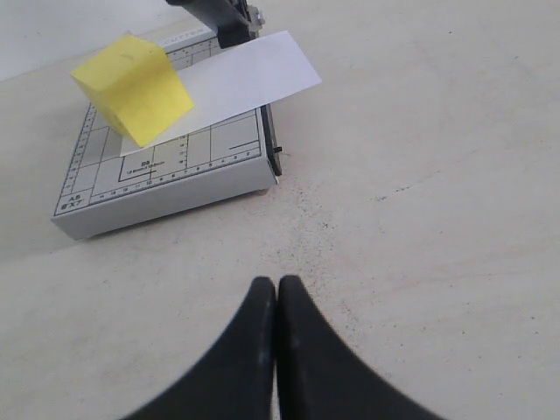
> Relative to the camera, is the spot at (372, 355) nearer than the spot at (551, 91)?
yes
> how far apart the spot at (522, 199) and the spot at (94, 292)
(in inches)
12.0 in
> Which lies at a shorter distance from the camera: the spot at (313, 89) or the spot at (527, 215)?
the spot at (527, 215)
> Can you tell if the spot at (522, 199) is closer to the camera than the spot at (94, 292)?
yes
